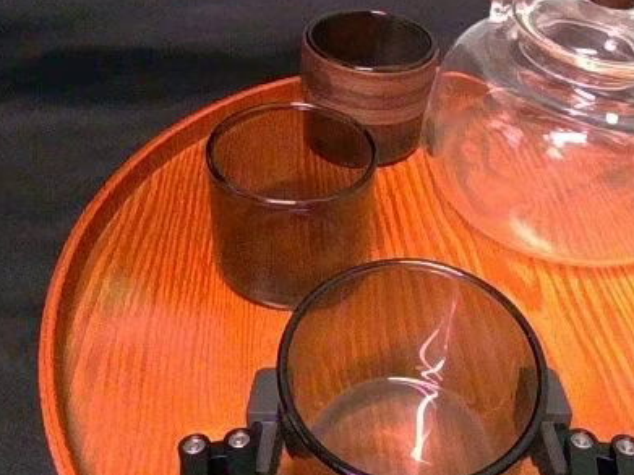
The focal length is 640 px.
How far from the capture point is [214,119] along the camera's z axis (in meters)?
0.360

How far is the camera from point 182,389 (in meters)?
0.241

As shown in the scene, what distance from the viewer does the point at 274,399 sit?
0.170 meters

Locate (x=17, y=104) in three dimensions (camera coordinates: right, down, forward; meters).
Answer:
(-0.173, -0.078, 0.385)

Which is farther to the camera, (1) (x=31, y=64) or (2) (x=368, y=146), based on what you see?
(1) (x=31, y=64)

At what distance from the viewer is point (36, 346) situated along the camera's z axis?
0.853 ft

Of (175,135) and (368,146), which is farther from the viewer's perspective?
(175,135)

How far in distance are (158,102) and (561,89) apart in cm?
24.0

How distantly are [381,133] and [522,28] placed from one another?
3.50 inches

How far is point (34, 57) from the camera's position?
426mm

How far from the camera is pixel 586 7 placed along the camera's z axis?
0.261 m

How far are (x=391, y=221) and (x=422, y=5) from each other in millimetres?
274

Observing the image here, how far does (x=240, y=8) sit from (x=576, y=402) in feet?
1.264

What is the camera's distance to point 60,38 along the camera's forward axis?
17.64 inches

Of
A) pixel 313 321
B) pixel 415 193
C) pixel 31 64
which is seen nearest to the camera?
pixel 313 321

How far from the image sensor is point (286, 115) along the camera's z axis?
11.35 inches

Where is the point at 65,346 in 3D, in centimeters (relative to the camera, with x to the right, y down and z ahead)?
(-9.4, 4.1, 25.3)

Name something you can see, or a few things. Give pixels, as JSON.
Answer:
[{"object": "brown glass", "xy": [368, 81]}]
